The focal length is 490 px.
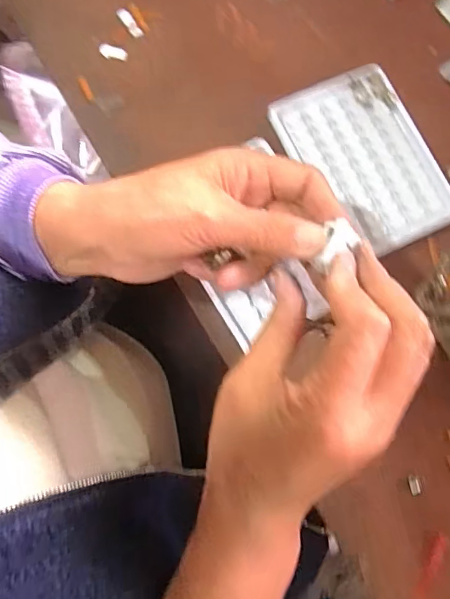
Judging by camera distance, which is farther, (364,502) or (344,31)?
(344,31)

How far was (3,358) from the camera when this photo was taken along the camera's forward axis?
295 mm

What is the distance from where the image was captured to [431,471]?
331mm

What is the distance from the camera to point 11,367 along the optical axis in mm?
301

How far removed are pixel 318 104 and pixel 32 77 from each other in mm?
626

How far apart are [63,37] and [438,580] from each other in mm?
465

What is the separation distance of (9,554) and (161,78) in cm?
31.5

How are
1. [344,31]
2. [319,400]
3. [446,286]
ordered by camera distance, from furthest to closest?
[344,31] → [446,286] → [319,400]

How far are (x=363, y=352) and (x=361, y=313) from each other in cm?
1.6

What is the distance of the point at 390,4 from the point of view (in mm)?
364

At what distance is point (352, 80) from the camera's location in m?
0.34

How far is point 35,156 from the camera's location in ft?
0.95

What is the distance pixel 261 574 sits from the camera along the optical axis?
0.25 meters

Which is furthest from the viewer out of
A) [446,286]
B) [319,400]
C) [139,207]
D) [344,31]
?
[344,31]

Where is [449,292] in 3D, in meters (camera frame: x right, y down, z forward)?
(0.159, -0.006, 0.323)

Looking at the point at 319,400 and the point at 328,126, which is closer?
the point at 319,400

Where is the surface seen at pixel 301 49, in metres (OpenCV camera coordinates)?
(0.063, -0.204, 0.369)

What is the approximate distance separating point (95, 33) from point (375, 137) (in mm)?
231

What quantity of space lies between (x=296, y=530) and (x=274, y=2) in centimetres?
37.6

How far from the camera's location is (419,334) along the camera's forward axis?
215mm

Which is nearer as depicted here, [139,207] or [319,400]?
[319,400]

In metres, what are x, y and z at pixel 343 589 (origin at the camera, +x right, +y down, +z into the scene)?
(0.240, 0.554, 0.987)

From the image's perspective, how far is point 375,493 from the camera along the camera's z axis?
0.33 m
